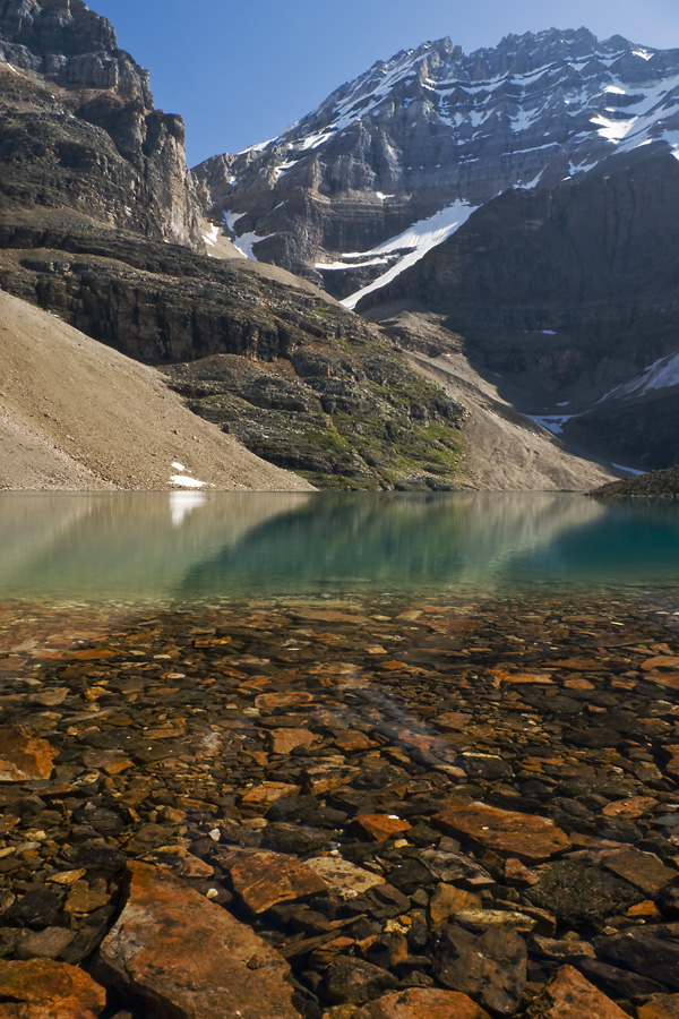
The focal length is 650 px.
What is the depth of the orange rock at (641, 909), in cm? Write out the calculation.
Opposite edges: (625, 913), (660, 913)
True size ≈ 27.7 cm
Apparent size = 660 - 625 = 35 px
Depth = focal length · true size / apparent size = 650 · 27.7 / 35 = 514.4 cm
